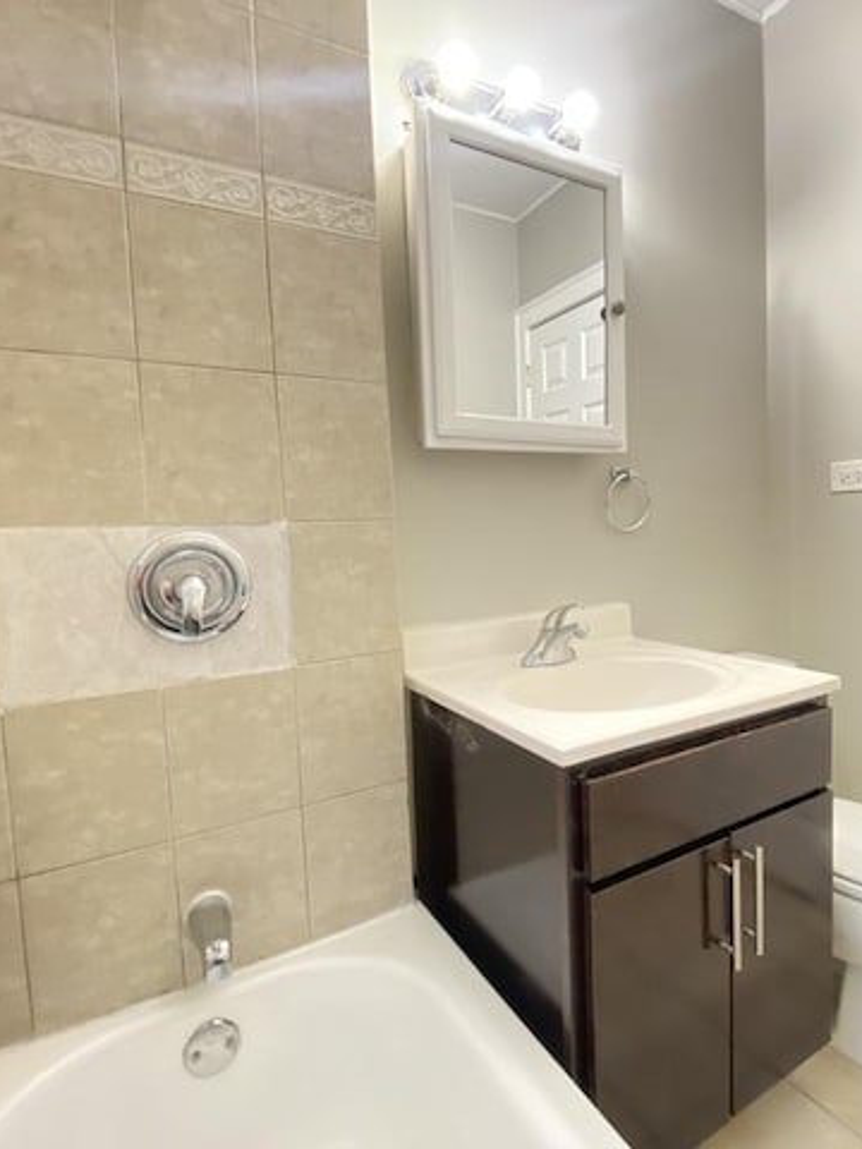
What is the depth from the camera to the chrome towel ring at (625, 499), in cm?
158.1
